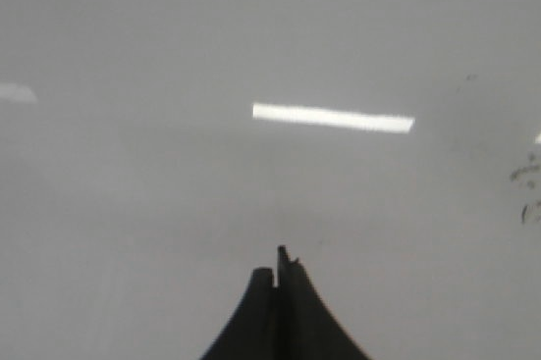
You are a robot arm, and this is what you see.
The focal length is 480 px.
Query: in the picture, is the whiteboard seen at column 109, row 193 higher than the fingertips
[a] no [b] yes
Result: [b] yes
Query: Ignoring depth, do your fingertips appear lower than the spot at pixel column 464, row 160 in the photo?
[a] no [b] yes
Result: [b] yes
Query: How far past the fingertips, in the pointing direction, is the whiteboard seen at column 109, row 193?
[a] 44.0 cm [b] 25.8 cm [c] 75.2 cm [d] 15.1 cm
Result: [b] 25.8 cm
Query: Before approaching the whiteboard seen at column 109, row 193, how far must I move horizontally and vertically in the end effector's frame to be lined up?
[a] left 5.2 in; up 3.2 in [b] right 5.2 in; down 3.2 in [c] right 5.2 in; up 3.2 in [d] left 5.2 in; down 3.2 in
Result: [d] left 5.2 in; down 3.2 in
